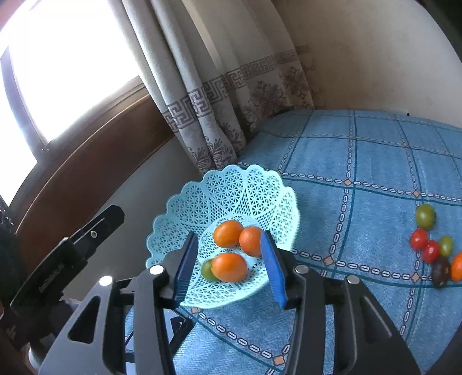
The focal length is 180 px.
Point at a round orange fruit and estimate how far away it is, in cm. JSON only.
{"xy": [227, 233], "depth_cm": 22.4}
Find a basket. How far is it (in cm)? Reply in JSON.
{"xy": [252, 196], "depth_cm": 27.3}
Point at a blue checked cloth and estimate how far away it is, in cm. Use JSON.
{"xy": [360, 171], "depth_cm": 23.0}
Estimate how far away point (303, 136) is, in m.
0.354
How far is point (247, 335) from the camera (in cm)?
14.9
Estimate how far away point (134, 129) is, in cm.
30.2
